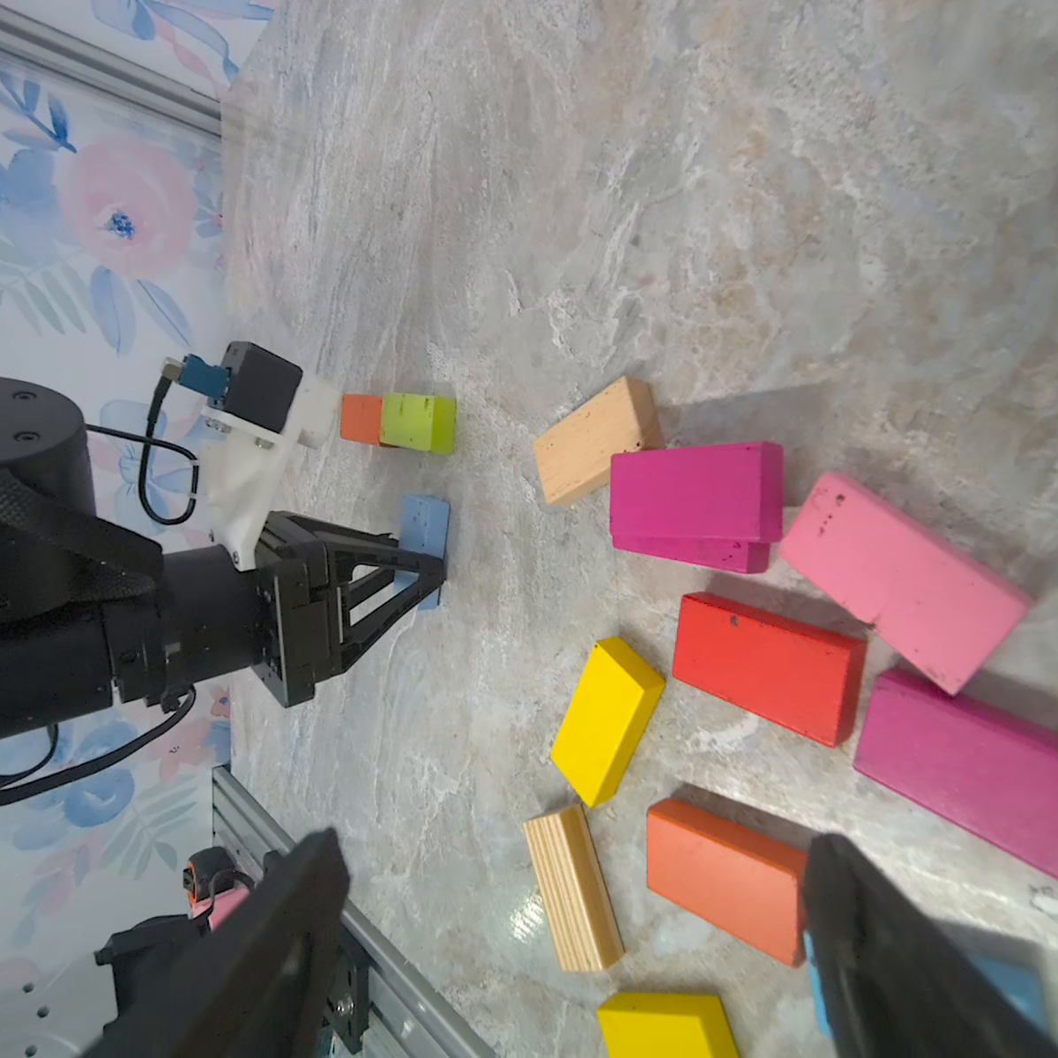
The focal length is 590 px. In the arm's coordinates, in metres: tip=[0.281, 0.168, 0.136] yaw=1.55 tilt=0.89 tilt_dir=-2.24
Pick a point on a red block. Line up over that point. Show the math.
Red block: at (777, 666)
Where the gripper would land: (856, 723)
Error right in the picture ~ -0.024 m
Error up in the picture ~ 0.012 m
Picture right, in the arm's axes = (cos(yaw), sin(yaw)) = (cos(1.55), sin(1.55)) = (0.021, 1.000)
Picture up, in the arm's axes = (-sin(yaw), cos(yaw)) = (-1.000, 0.021)
Move = error right * picture right + error up * picture up = -0.024 * (0.021, 1.000) + 0.012 * (-1.000, 0.021) = (-0.013, -0.024) m
New position = tip + move = (0.281, 0.168) + (-0.013, -0.024) = (0.268, 0.144) m
Length of the move = sqrt((-0.013)**2 + (-0.024)**2) = 0.027 m
Lined up already (within 0.02 m)? 0.027 >= 0.02, so no
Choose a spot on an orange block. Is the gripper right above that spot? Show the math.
Orange block: at (718, 868)
Where the gripper would land: (856, 723)
Error right in the picture ~ -0.048 m
Error up in the picture ~ -0.057 m
Picture right, in the arm's axes = (cos(yaw), sin(yaw)) = (cos(1.55), sin(1.55)) = (0.021, 1.000)
Picture up, in the arm's axes = (-sin(yaw), cos(yaw)) = (-1.000, 0.021)
Move = error right * picture right + error up * picture up = -0.048 * (0.021, 1.000) + (-0.057) * (-1.000, 0.021) = (0.056, -0.049) m
New position = tip + move = (0.281, 0.168) + (0.056, -0.049) = (0.337, 0.119) m
Length of the move = sqrt(0.056**2 + (-0.049)**2) = 0.074 m
Lined up (within 0.02 m)? 0.074 >= 0.02, so no
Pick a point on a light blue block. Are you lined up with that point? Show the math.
Light blue block: at (424, 523)
Where the gripper would land: (856, 723)
Error right in the picture ~ -0.247 m
Error up in the picture ~ 0.061 m
Picture right, in the arm's axes = (cos(yaw), sin(yaw)) = (cos(1.55), sin(1.55)) = (0.021, 1.000)
Picture up, in the arm's axes = (-sin(yaw), cos(yaw)) = (-1.000, 0.021)
Move = error right * picture right + error up * picture up = -0.247 * (0.021, 1.000) + 0.061 * (-1.000, 0.021) = (-0.066, -0.246) m
New position = tip + move = (0.281, 0.168) + (-0.066, -0.246) = (0.215, -0.078) m
Length of the move = sqrt((-0.066)**2 + (-0.246)**2) = 0.255 m
Lined up (within 0.02 m)? 0.255 >= 0.02, so no
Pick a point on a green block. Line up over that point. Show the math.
Green block: at (419, 420)
Where the gripper would land: (856, 723)
Error right in the picture ~ -0.241 m
Error up in the picture ~ 0.115 m
Picture right, in the arm's axes = (cos(yaw), sin(yaw)) = (cos(1.55), sin(1.55)) = (0.021, 1.000)
Picture up, in the arm's axes = (-sin(yaw), cos(yaw)) = (-1.000, 0.021)
Move = error right * picture right + error up * picture up = -0.241 * (0.021, 1.000) + 0.115 * (-1.000, 0.021) = (-0.120, -0.239) m
New position = tip + move = (0.281, 0.168) + (-0.120, -0.239) = (0.161, -0.071) m
Length of the move = sqrt((-0.120)**2 + (-0.239)**2) = 0.267 m
Lined up already (within 0.02 m)? 0.267 >= 0.02, so no
